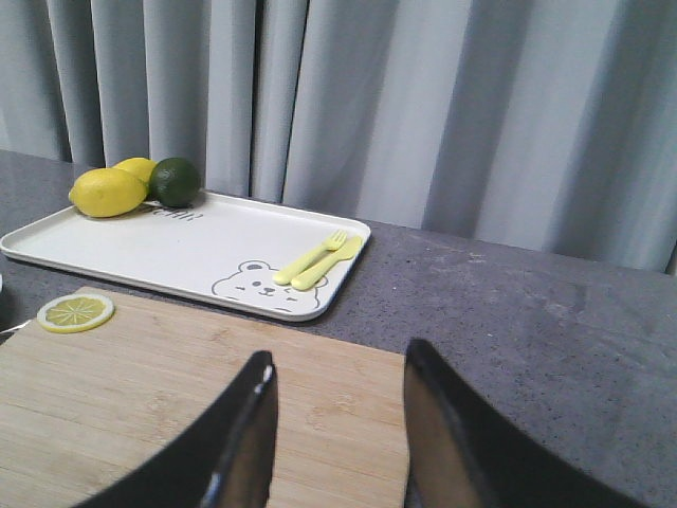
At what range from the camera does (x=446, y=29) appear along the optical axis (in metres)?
0.667

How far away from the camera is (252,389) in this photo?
0.092 metres

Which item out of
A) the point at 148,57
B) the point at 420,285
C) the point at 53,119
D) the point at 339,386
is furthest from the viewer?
the point at 53,119

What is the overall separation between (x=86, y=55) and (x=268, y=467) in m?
0.903

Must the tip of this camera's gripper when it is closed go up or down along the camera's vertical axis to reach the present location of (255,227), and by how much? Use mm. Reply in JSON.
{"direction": "up", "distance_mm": 52}

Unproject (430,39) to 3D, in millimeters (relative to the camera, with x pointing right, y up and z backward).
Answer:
(124, 264, -684)

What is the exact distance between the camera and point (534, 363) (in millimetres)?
482

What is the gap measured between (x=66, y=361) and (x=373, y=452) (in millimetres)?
240

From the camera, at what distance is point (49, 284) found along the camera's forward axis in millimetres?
520

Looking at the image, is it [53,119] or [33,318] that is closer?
[33,318]

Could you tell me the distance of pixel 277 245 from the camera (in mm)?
653

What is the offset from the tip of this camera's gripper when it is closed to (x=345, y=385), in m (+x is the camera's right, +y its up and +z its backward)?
(0.005, -0.078, -0.283)

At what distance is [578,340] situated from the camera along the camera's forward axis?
525 mm

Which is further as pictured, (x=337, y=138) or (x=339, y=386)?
(x=337, y=138)

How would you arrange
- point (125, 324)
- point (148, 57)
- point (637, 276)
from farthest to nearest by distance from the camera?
point (148, 57) → point (637, 276) → point (125, 324)

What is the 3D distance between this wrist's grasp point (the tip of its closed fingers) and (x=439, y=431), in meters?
0.036

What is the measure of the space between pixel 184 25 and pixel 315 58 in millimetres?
218

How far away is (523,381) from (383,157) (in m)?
0.428

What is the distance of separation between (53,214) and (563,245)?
679mm

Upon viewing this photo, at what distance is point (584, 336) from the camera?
0.533 m

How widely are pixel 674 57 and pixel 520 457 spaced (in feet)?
2.394

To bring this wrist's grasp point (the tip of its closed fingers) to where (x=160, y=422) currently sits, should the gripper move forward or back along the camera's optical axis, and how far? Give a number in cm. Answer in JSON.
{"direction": "forward", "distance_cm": 23.4}

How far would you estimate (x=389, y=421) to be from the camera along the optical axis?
0.369 m

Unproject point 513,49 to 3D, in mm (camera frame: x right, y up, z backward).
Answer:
(235, 254, -691)

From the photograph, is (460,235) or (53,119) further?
(53,119)

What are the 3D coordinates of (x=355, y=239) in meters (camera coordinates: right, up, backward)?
(0.027, 0.003, -0.677)

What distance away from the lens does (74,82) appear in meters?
0.847
